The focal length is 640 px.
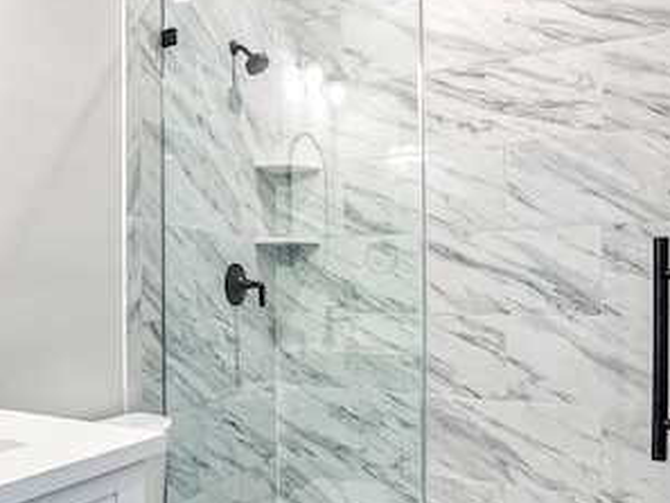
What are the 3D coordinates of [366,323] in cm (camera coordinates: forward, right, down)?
(214, 9, 25)

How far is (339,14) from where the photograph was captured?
87.9 inches

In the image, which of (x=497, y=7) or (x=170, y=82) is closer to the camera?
(x=170, y=82)

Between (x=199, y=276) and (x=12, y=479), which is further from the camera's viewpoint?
(x=199, y=276)

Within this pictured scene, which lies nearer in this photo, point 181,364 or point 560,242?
point 181,364

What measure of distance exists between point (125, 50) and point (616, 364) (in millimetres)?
1871

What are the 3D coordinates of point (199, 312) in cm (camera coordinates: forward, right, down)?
(207, -46, 21)

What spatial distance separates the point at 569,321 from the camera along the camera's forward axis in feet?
7.61

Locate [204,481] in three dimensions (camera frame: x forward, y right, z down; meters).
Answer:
(1.97, -0.43, 0.75)

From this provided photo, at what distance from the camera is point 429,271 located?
2.50 m

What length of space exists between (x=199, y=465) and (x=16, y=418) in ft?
3.25

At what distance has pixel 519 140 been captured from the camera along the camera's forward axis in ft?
7.98

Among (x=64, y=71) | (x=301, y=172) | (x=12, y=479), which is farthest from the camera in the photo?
(x=301, y=172)

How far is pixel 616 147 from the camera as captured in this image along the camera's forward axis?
233cm

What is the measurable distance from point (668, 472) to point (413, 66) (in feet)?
5.02

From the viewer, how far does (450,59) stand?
2.54 meters

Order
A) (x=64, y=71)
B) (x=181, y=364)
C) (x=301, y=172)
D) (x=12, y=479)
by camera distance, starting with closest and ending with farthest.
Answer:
(x=12, y=479)
(x=64, y=71)
(x=181, y=364)
(x=301, y=172)

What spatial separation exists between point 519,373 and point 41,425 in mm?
1782

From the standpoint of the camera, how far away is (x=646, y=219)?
7.47ft

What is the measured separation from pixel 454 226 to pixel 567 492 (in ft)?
3.30

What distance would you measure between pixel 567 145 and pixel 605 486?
116 centimetres

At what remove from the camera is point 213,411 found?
2071 mm

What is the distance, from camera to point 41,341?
1498mm
